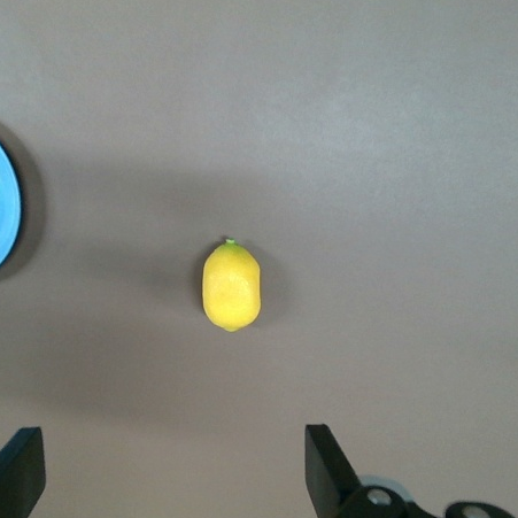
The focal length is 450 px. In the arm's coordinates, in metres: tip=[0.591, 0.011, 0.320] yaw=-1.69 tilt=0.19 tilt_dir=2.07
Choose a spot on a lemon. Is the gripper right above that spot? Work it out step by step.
Lemon: at (231, 273)
Going straight down, the gripper lands at: (234, 270)
Offset right in the image ≈ -0.004 m
Offset up in the image ≈ -0.003 m
Image right, in the arm's axes = (cos(yaw), sin(yaw)) = (cos(-1.69), sin(-1.69)) = (-0.119, -0.993)
Image up, in the arm's axes = (-sin(yaw), cos(yaw)) = (0.993, -0.119)
Move = offset right · image right + offset up · image up = -0.004 · (-0.119, -0.993) + (-0.003) · (0.993, -0.119) = (-0.003, 0.004) m
Target = tip + move = (0.591, 0.011) + (-0.003, 0.004) = (0.588, 0.015) m
Length of the move = √((-0.003)² + 0.004²) = 0.005 m
Lined up (within 0.02 m)? 0.005 < 0.02, so yes
